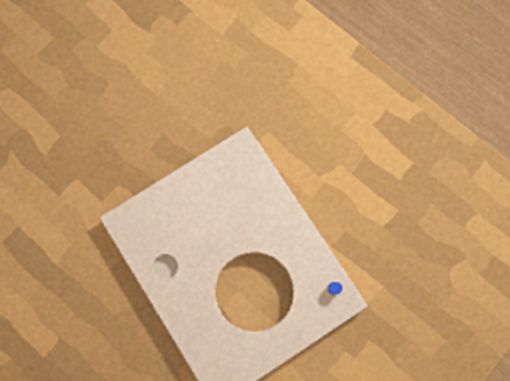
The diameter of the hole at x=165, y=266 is 1.7 cm.
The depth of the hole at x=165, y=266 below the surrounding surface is 0.6 cm.
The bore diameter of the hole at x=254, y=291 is 5.2 cm.
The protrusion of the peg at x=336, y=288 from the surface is 0.9 cm.
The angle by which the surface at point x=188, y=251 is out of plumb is 90 deg.
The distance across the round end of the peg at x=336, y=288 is 0.8 cm.
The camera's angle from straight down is 12 deg.
